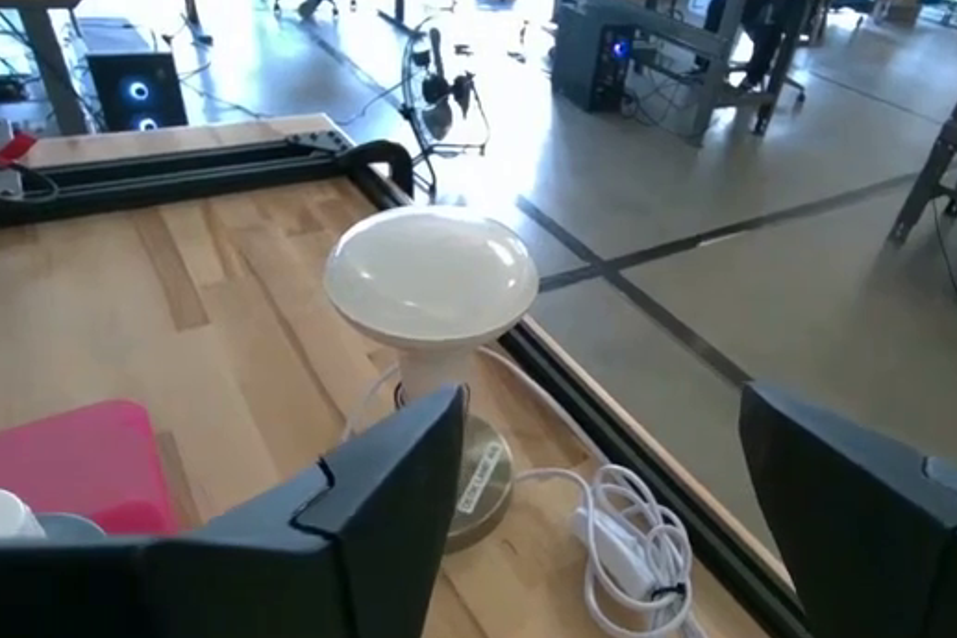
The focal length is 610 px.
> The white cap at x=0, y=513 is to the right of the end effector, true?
Nope
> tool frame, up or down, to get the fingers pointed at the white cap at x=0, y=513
Down
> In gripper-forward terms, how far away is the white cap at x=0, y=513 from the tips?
2.9 cm
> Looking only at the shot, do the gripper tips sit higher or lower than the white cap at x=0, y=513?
Higher
